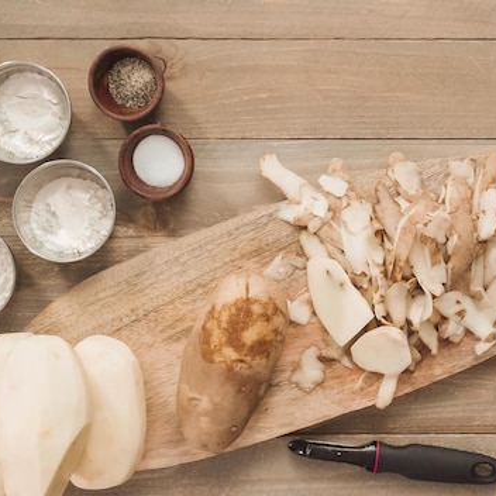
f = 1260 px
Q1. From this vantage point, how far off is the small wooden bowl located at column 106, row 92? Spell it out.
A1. Ninety-two centimetres.

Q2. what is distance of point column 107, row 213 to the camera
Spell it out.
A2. Ninety-one centimetres.

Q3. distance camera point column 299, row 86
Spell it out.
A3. Ninety-four centimetres.

